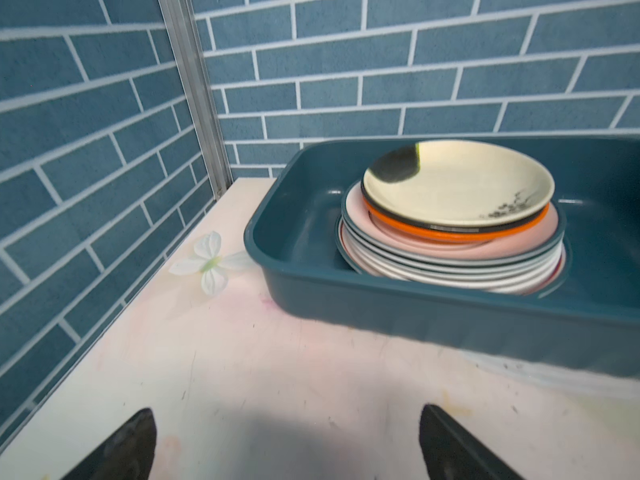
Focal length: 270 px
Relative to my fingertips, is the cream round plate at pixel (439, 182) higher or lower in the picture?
higher

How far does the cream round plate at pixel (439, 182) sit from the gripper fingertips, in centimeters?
approximately 27.3 cm

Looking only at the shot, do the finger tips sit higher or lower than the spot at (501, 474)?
higher

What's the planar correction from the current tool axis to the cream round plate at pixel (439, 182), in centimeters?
right 16.1 cm / up 3.2 cm

